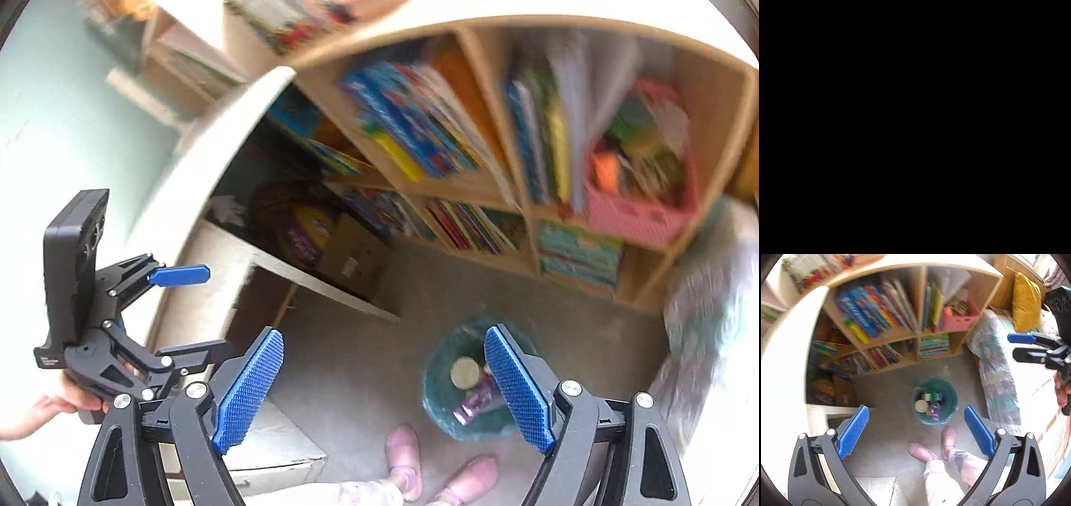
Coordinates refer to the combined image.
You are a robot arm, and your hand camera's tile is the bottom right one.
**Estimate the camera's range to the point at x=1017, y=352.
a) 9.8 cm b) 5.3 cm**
a

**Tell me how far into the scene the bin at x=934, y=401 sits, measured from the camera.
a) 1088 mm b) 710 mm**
b

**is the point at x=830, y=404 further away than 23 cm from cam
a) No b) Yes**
b

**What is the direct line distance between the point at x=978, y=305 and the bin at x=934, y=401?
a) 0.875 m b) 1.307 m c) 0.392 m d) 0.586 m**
d

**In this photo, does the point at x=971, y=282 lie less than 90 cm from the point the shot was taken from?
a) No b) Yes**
b

